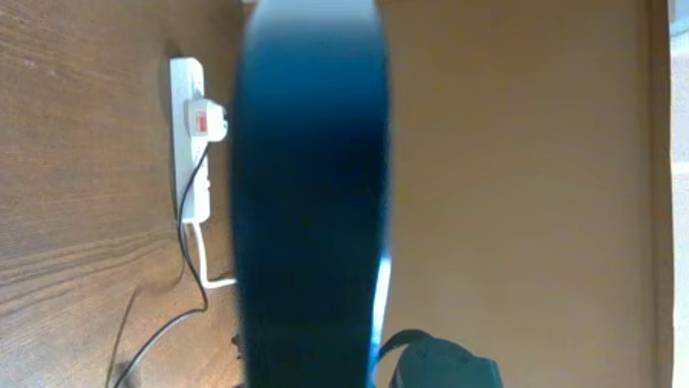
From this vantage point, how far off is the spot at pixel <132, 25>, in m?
0.51 m.
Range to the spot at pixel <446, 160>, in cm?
It's roughly 97 cm from the lens.
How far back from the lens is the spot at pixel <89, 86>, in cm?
Roughly 42 cm.
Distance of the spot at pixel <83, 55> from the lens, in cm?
Roughly 42 cm.
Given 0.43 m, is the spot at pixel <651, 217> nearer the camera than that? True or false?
False
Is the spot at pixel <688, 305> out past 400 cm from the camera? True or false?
False
